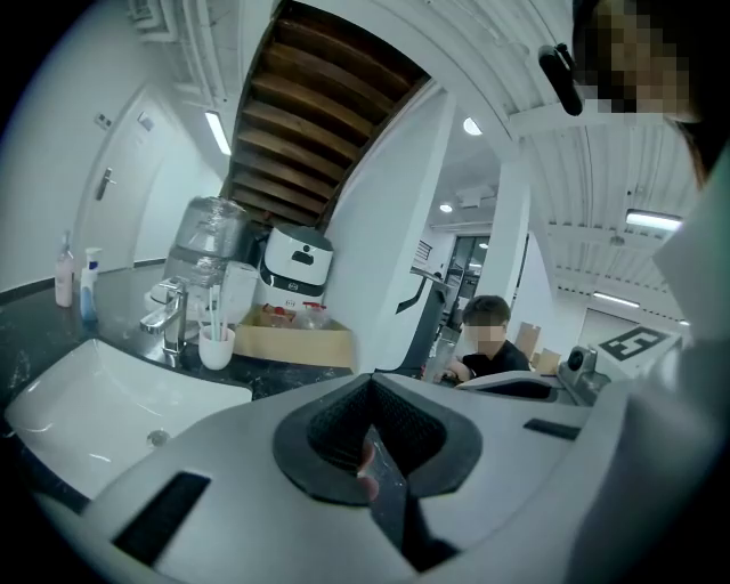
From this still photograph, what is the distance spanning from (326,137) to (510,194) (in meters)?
1.724

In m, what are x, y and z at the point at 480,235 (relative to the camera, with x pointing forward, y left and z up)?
(6.018, -4.529, 2.160)

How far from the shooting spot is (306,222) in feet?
7.132

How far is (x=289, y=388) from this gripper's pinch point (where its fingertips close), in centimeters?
35.4

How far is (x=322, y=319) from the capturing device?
1.149 m

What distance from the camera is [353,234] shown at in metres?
1.419

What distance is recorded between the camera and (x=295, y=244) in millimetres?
1192

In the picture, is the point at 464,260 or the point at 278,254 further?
the point at 464,260

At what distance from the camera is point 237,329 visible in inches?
22.98

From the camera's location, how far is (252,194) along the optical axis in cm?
177.8

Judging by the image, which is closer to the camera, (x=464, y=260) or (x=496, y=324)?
(x=496, y=324)

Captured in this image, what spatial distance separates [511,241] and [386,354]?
129.1 cm

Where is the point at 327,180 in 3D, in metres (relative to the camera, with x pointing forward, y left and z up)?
(1.728, 0.445, 1.224)

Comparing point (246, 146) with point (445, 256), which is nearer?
point (246, 146)

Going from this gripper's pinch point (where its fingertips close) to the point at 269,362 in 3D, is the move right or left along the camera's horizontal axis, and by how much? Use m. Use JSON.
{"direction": "left", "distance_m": 0.274}

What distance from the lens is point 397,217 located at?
0.916 meters

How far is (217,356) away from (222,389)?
2.85 inches

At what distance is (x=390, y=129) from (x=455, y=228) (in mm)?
6401

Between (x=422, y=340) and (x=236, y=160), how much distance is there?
2539 mm

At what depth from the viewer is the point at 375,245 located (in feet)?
3.402

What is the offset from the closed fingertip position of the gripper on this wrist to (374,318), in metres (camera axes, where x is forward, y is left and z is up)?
(0.748, -0.028, -0.095)

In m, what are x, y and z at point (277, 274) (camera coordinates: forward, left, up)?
(1.172, 0.655, 0.110)

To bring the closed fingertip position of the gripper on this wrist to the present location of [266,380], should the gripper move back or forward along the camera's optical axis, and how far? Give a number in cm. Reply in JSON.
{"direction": "forward", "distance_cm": 23.2}

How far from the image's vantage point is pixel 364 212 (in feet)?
4.413

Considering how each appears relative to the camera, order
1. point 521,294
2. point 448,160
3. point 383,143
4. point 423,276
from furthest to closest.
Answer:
1. point 521,294
2. point 448,160
3. point 383,143
4. point 423,276

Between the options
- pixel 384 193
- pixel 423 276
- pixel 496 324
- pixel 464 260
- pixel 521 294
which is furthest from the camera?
pixel 464 260

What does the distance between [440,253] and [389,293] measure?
7328mm
